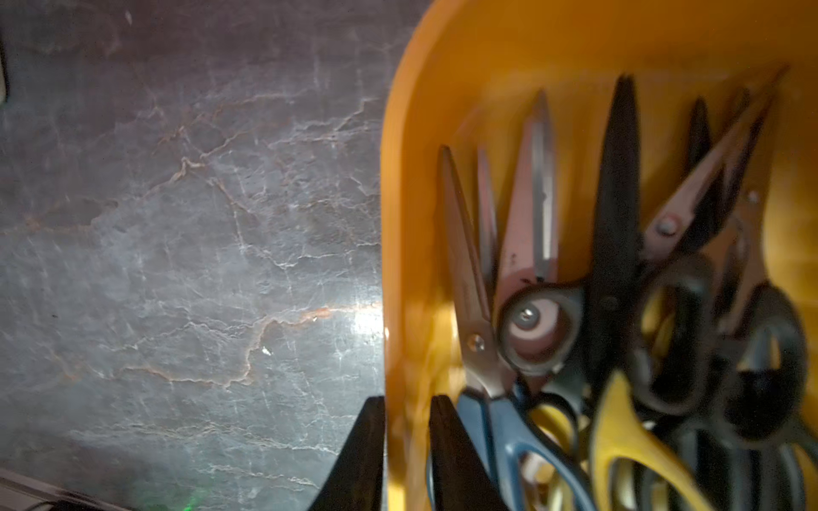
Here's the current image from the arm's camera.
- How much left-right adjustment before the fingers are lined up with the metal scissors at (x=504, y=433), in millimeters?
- 40 mm right
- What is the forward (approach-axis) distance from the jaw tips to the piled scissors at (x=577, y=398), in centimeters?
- 2.0 cm
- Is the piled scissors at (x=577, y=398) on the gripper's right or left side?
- right
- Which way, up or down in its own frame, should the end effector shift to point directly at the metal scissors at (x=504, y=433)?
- down
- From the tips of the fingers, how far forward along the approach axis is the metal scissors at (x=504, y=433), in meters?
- 0.011 m
